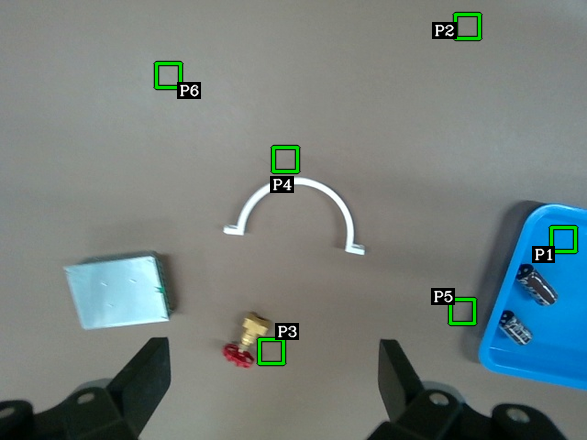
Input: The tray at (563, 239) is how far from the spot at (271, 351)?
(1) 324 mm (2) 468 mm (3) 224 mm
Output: (2) 468 mm
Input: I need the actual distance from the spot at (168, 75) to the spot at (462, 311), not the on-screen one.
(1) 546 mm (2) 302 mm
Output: (1) 546 mm
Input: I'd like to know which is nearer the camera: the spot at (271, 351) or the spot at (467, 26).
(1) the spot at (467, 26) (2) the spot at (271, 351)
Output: (1) the spot at (467, 26)
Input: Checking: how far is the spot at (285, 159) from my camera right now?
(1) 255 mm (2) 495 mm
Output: (2) 495 mm
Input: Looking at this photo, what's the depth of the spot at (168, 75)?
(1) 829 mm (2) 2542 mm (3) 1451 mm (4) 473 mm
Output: (4) 473 mm
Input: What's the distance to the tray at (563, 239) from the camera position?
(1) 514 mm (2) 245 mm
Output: (1) 514 mm
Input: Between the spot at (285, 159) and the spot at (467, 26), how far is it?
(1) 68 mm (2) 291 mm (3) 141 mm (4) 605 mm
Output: (2) 291 mm
